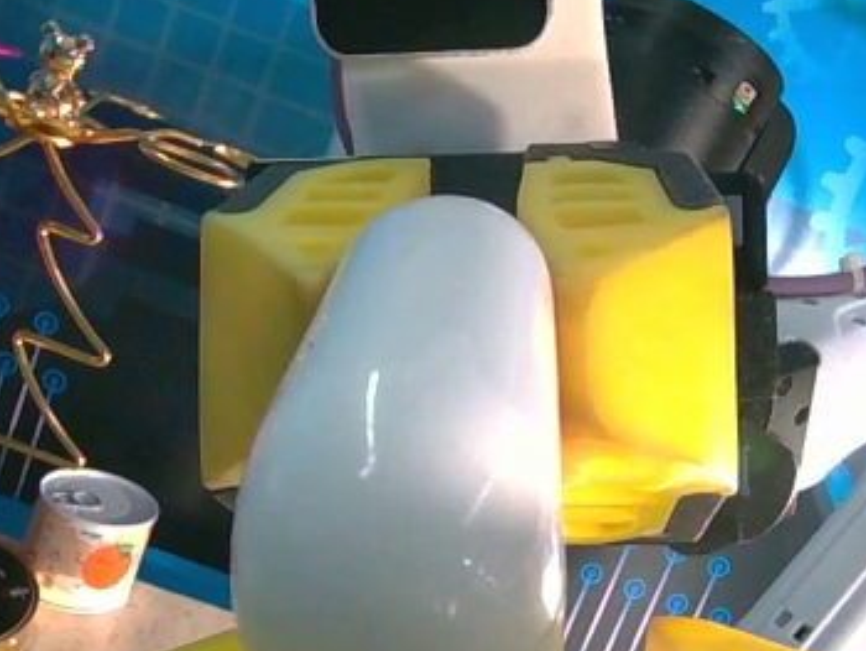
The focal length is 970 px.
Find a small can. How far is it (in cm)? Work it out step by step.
Pixel: (92, 521)
Endpoints: (75, 611), (104, 473)
Span in pixels = sqrt((104 - 75)^2 + (611 - 473)^2) = 141 px
Real span: about 9.0 cm
Distance from the camera = focal length * real span / span in pixels = 970 * 9.0 / 141 = 61.9 cm
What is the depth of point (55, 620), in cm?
58.0
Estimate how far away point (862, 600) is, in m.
0.41
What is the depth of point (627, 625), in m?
0.74
